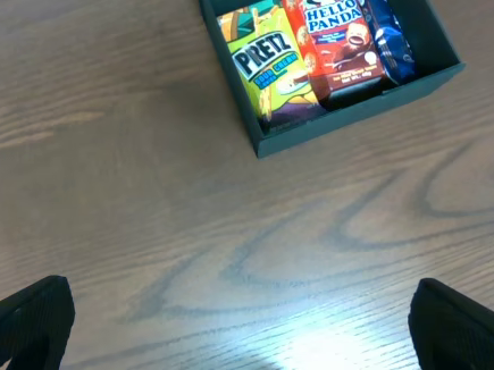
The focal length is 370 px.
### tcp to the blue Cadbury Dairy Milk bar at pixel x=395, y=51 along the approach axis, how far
13 inches

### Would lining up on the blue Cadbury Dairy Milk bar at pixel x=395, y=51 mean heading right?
yes

